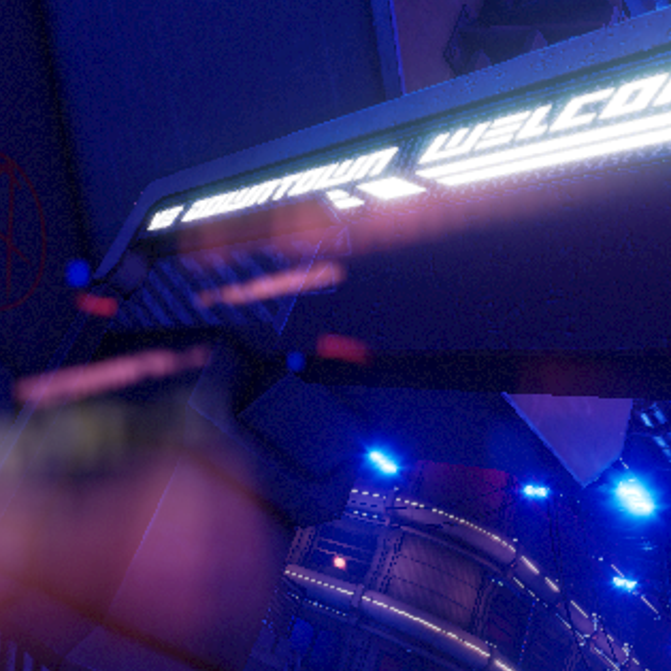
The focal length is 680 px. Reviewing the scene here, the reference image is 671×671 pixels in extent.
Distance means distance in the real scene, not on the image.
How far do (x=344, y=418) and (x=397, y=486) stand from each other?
27.2 metres

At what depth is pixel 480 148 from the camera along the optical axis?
3.28 m

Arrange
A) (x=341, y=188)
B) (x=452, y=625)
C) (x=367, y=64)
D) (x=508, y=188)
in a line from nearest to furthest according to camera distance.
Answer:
(x=508, y=188), (x=341, y=188), (x=367, y=64), (x=452, y=625)

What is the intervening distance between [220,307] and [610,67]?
4.80 meters

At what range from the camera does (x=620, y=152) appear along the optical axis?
9.17 ft

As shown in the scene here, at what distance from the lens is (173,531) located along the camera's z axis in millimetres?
7118

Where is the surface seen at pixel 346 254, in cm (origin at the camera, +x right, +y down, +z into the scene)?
(2, -38, 329)

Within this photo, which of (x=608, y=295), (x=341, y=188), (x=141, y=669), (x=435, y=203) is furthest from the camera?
(x=141, y=669)

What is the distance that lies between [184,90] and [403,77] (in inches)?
103

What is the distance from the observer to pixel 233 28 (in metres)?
6.25

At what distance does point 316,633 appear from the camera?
32763mm

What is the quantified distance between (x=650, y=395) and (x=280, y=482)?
20.1 feet

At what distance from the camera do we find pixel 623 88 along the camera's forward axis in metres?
2.98

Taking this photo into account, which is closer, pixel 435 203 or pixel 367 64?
pixel 435 203

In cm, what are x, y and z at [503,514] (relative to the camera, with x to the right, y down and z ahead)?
(747, 838, 3433)

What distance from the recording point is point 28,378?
7.94 m

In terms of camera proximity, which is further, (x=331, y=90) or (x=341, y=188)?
(x=331, y=90)

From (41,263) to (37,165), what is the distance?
1.25 metres

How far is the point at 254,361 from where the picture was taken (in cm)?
776

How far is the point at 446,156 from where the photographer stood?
11.1ft

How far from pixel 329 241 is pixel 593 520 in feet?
51.7

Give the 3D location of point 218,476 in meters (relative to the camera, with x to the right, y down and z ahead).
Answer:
(-1.37, 1.60, 7.67)
